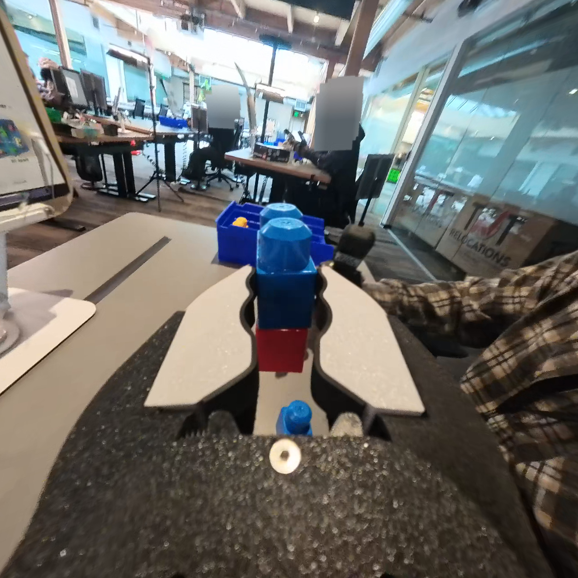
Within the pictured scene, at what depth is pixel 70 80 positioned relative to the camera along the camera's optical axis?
2.408 m

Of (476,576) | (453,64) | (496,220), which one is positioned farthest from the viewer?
(453,64)

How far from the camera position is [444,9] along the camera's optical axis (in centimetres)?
348.5

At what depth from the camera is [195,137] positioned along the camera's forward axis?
3.826 m

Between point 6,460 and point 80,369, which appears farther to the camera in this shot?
point 80,369

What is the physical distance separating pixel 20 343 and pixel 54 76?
351.7 centimetres

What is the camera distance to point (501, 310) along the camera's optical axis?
0.413 m

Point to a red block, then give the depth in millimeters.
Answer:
[281, 350], 151 millimeters

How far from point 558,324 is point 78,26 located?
8157mm

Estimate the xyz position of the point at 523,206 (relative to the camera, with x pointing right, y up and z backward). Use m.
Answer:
(2.108, 0.743, -2.211)

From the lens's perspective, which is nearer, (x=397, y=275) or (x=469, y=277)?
(x=469, y=277)

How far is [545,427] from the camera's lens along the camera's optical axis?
0.298 metres

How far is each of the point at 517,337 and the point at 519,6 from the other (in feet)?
12.121

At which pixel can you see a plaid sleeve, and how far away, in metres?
[489, 312], 0.430 metres

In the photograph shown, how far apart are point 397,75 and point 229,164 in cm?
368.2

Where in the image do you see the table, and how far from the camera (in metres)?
(99, 258), 0.517 metres

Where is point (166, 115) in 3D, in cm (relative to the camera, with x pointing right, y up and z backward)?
(-245.7, 349.0, -488.9)

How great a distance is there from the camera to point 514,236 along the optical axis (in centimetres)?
222.5

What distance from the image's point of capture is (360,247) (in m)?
0.341

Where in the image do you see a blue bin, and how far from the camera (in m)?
(237,242), 0.580 m

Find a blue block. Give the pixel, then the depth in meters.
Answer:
[285,299], 0.134 meters

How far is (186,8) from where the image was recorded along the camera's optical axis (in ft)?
15.697
